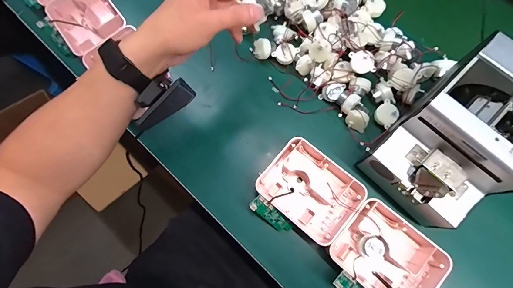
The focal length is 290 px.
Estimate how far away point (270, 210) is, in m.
0.396
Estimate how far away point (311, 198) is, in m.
0.386
